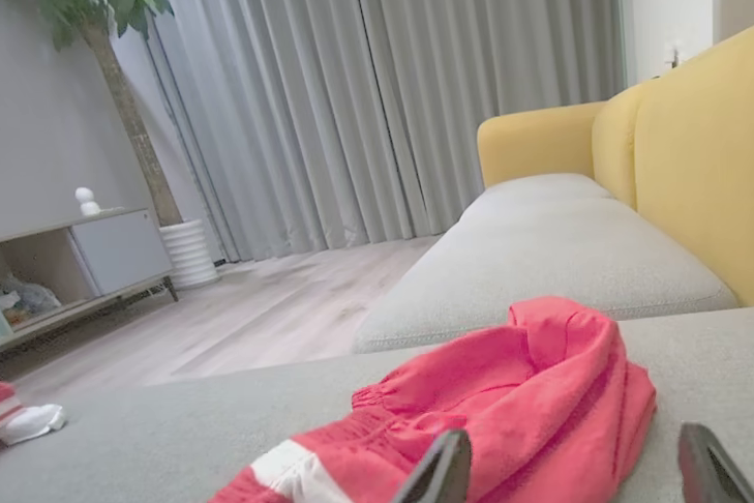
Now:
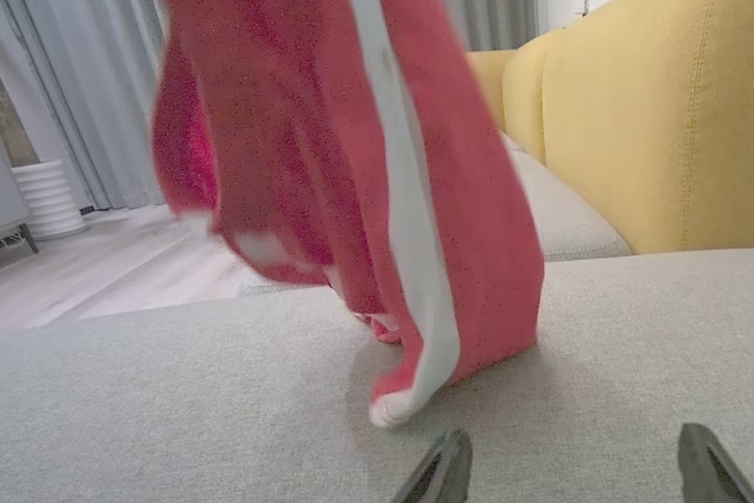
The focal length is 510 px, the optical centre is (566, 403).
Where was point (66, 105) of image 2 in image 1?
[207, 171]
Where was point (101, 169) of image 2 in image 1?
[234, 226]
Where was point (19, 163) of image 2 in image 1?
[166, 222]
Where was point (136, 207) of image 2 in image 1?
[261, 259]
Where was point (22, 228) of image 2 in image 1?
[165, 279]
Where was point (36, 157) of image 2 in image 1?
[180, 217]
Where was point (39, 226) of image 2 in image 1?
[180, 277]
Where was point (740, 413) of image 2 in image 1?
out of view
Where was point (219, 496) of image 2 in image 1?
out of view
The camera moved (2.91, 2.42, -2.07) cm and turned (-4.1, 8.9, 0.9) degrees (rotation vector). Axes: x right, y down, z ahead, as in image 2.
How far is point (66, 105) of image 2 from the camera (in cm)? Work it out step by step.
In image 1: (207, 171)
Lens distortion: too large to triangulate
Depth ≈ 297.9 cm
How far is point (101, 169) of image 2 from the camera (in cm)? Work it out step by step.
In image 1: (234, 226)
Lens distortion: too large to triangulate
Depth ≈ 318.7 cm
